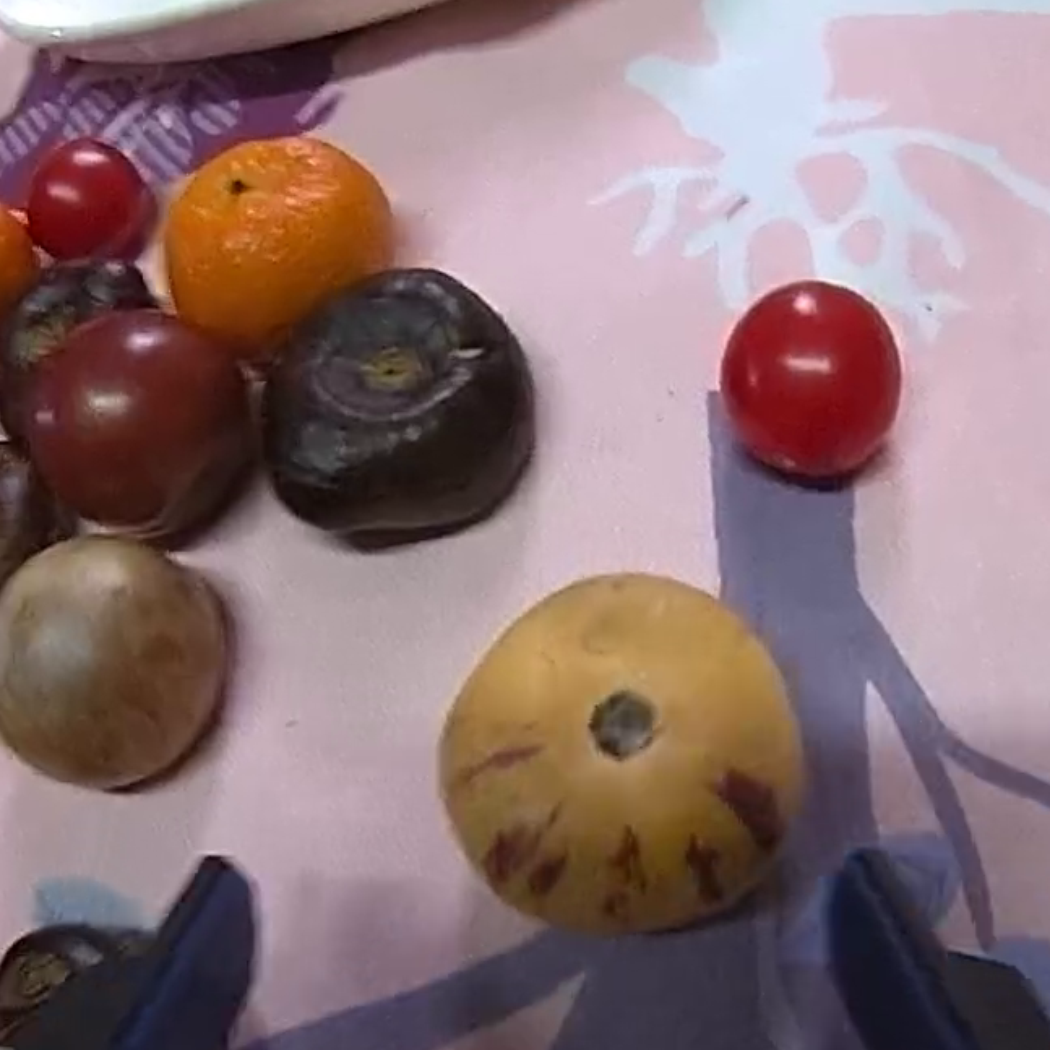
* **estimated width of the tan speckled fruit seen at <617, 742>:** 43 mm.
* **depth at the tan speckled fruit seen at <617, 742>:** 114 mm.
